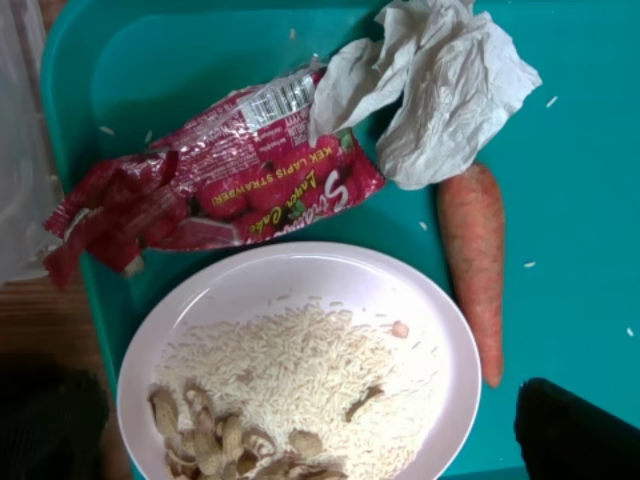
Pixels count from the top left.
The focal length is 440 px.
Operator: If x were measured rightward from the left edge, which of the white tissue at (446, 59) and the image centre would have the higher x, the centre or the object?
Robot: The object.
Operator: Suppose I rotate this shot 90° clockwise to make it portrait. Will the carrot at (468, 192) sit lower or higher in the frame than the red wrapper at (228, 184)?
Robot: Lower.
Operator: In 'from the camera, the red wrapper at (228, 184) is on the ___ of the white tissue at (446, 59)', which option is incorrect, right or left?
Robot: Right.
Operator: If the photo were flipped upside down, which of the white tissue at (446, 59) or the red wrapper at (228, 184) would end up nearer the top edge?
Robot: The red wrapper.
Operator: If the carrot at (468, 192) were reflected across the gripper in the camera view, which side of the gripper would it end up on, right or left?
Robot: Left.
